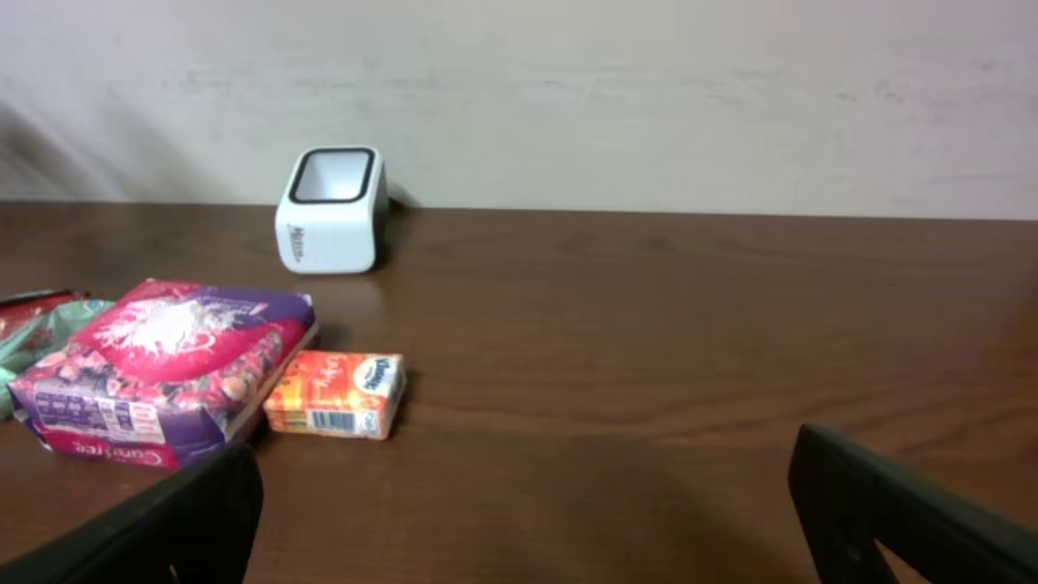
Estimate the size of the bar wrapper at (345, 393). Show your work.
Real size ≈ 7.5 cm
Edge pixels: (274, 388), (400, 398)
Apparent size = √((400 − 274)² + (398 − 388)²) = 126 px
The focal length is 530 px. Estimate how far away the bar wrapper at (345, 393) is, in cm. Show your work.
Depth = focal length × real size ÷ apparent size = 530 × 7.5 ÷ 126 = 31.5 cm
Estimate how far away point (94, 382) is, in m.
0.28
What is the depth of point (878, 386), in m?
0.35
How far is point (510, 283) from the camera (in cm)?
46.8
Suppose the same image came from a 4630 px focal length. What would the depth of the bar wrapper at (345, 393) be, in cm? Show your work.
Depth = focal length × real size ÷ apparent size = 4630 × 7.5 ÷ 126 = 275.6 cm
